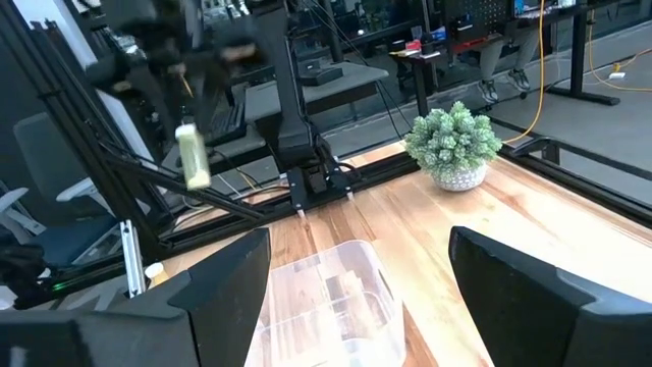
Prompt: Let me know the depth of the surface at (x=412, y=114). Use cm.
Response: 344.6 centimetres

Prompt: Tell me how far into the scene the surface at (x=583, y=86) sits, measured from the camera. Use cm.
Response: 288.8 centimetres

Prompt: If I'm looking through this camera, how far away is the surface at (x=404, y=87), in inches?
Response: 142.5 inches

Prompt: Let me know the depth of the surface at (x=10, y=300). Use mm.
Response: 639 millimetres

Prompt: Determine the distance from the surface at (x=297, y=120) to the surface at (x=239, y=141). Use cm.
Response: 49.3 centimetres

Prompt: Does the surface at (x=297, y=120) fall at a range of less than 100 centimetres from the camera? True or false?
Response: true

